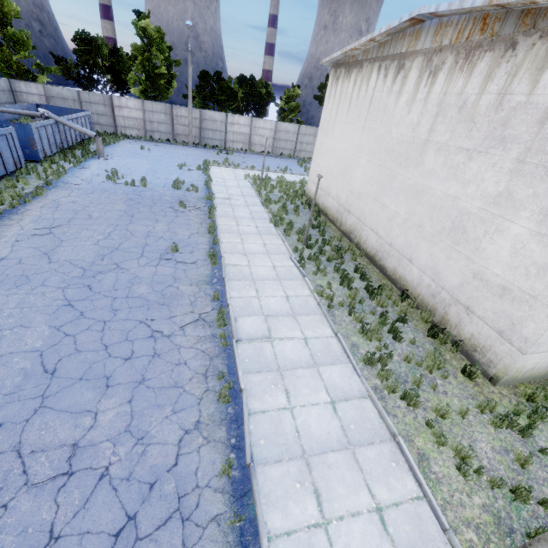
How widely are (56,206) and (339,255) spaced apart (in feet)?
43.7

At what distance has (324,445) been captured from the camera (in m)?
5.50

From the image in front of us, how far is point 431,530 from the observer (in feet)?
15.1

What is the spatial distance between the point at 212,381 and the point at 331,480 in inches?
122

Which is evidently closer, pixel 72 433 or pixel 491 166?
pixel 72 433

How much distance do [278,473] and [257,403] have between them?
54.5 inches

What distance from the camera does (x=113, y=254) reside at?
33.3ft

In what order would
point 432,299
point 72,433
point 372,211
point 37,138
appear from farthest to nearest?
point 37,138, point 372,211, point 432,299, point 72,433

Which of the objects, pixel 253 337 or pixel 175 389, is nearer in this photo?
pixel 175 389

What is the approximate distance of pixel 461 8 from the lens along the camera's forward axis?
25.7ft

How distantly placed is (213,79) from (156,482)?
1524 inches

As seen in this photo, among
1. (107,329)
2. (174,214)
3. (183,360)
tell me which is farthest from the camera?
(174,214)

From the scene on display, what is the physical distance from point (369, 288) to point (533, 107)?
6575 mm

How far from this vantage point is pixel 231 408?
19.2ft

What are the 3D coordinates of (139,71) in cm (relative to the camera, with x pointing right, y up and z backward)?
(-1410, 2118, -2866)

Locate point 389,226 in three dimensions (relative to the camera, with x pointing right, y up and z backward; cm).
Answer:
(487, 201, -1158)

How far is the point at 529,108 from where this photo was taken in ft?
22.0

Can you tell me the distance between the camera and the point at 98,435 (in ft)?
16.6

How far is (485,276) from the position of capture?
772 centimetres

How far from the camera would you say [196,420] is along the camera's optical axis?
5531 mm

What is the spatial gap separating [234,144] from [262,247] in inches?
994

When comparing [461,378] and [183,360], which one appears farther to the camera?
[461,378]

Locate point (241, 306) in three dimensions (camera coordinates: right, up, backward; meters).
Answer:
(-1.05, -1.05, -8.72)
